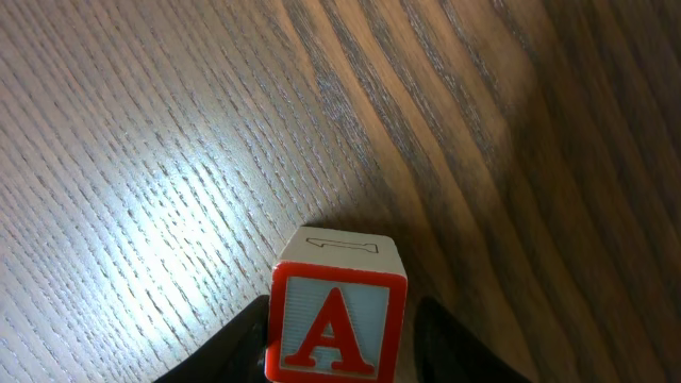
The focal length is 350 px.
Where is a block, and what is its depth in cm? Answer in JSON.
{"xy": [338, 276], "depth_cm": 7.7}
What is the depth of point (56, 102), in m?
0.103
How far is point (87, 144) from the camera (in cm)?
10.5
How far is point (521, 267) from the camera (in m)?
0.107
